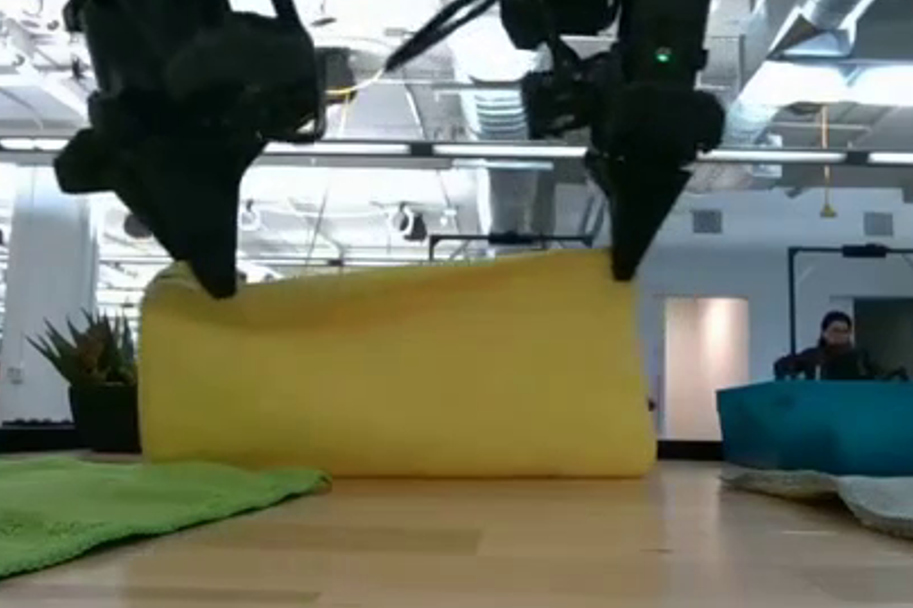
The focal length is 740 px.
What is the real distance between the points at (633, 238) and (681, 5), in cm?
14.3
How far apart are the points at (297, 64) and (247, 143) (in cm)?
5.9
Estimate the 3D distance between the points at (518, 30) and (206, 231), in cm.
26.4
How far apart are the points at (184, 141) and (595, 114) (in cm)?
25.3
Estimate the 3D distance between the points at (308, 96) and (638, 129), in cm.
17.1
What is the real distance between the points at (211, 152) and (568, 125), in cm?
23.5
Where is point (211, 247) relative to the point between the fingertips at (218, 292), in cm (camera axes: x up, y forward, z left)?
2.1, -1.1, -0.1
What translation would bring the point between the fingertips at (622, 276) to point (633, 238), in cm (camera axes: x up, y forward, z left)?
2.4, -1.3, -0.5
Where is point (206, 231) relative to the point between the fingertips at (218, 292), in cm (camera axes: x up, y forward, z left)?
2.8, -1.4, 0.0
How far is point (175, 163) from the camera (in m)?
0.338
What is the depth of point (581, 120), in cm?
48.2
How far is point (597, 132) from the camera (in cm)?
50.6
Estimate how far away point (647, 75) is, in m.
0.453
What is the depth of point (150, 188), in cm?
33.4
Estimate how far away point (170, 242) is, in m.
0.353
